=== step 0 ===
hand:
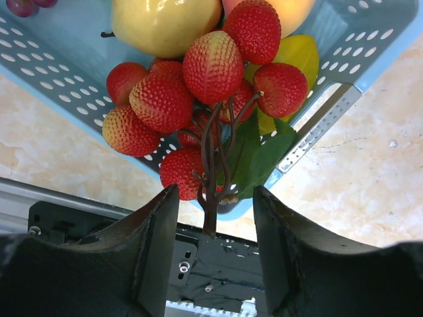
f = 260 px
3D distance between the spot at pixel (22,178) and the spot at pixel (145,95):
23.3 cm
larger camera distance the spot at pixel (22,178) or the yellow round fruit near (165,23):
the spot at pixel (22,178)
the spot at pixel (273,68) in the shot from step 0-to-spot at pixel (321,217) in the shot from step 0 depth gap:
14.0 cm
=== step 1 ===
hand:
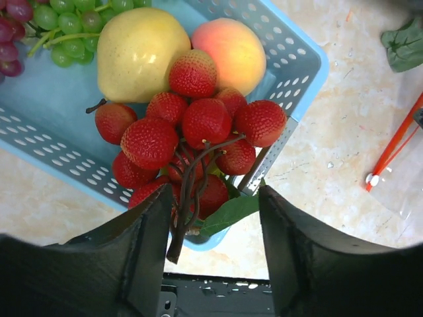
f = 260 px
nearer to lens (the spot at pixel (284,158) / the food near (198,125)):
the food near (198,125)
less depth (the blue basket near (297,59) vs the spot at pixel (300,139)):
the blue basket near (297,59)
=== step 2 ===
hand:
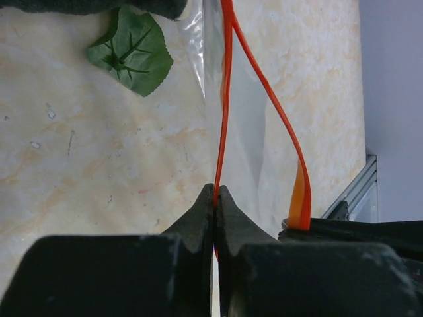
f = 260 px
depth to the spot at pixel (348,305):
2.9 cm
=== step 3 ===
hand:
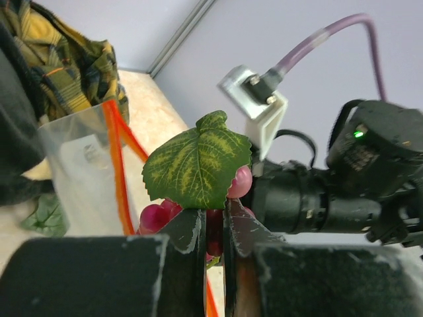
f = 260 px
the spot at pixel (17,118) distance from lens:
29.1 cm
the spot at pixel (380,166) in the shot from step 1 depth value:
35.5 cm
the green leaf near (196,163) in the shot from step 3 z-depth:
10.7 cm
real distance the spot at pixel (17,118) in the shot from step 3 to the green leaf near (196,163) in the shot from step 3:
29.0 cm
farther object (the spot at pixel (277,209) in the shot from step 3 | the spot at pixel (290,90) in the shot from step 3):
the spot at pixel (290,90) in the shot from step 3
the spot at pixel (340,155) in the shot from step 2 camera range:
52.7 cm
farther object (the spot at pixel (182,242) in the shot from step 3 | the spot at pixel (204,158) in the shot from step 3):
the spot at pixel (204,158) in the shot from step 3
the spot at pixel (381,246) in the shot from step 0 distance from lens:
32.7 cm
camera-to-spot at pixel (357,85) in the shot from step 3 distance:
65.5 cm
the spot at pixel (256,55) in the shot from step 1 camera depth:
22.8 cm
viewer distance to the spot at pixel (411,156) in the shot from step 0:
28.6 cm
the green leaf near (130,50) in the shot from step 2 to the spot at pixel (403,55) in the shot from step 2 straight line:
58.5 cm
